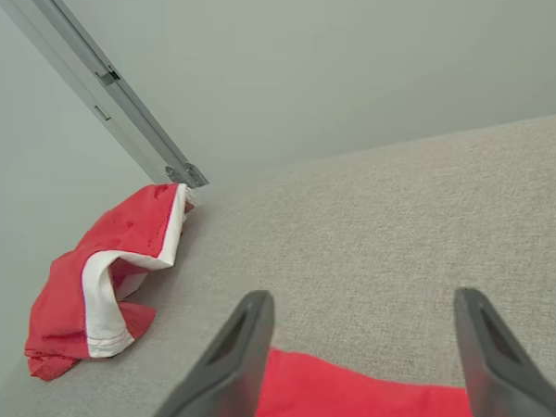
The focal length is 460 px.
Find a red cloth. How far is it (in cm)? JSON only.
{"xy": [84, 326], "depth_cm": 39.5}
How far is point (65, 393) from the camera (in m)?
0.407
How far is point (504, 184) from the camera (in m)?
0.324
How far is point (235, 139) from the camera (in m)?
1.043
